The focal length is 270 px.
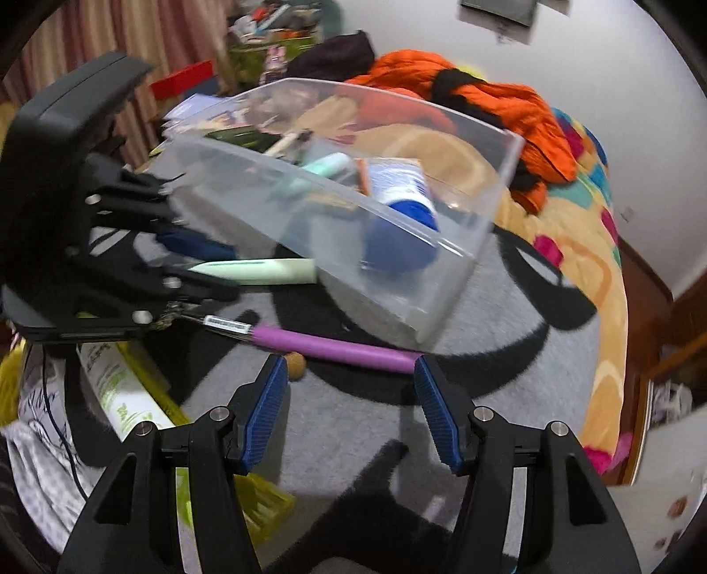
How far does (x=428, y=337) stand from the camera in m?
0.155

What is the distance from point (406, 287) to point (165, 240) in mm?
144

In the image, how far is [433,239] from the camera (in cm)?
9.4

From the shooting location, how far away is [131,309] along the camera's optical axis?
9.9 centimetres

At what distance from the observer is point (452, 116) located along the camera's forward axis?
18.0 centimetres

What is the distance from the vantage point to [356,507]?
0.107 metres

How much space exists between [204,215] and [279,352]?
145 millimetres

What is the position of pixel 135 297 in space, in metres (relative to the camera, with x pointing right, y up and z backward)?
(-0.105, -0.002, -0.105)

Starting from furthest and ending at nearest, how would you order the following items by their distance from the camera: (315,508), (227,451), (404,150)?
(404,150) > (315,508) > (227,451)

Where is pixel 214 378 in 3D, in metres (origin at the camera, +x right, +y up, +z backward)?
(-0.077, -0.049, -0.140)

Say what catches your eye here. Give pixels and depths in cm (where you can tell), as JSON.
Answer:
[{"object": "orange jacket", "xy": [508, 102], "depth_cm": 45.6}, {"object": "bin", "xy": [468, 247], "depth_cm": 9.0}, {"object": "green-white package", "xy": [119, 388]}]

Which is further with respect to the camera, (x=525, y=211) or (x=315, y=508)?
(x=525, y=211)

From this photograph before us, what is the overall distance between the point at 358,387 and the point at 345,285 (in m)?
0.063

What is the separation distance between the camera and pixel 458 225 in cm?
20.4

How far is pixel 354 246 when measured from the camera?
0.133 m

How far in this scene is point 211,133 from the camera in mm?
193

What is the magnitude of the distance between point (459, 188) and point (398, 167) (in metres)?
0.076

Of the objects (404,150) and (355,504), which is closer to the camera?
(355,504)
